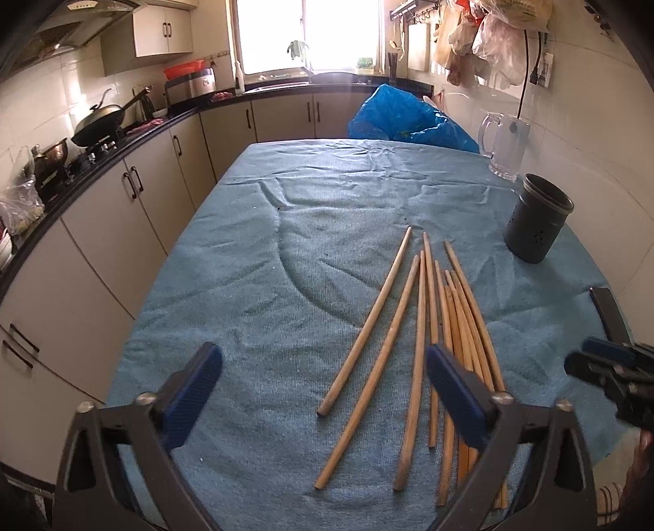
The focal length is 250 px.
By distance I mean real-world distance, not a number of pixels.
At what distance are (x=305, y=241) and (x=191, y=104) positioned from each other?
157.1 cm

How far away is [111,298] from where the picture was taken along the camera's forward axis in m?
0.70

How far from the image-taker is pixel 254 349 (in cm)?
19.6

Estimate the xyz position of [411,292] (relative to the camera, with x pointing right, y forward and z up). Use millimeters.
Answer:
(85, 236, -19)

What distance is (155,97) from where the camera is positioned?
3.879 ft

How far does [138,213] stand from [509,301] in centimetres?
121.8

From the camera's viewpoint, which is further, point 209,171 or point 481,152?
point 209,171

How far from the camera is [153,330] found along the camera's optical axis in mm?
203

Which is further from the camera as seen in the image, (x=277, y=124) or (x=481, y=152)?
(x=277, y=124)

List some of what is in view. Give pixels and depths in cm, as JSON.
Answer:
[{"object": "blue cloth", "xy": [254, 261], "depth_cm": 26.9}]

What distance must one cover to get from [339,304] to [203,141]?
1.63 m

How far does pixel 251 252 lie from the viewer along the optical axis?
280 millimetres

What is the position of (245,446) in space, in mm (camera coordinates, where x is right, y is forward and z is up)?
(-55, 139, -121)

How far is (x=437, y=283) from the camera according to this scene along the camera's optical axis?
24.3 centimetres

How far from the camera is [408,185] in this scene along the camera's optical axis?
390 mm

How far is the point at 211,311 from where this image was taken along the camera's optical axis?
8.77 inches

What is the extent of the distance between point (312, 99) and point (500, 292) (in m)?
1.44

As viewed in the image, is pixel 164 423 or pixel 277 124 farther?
pixel 277 124
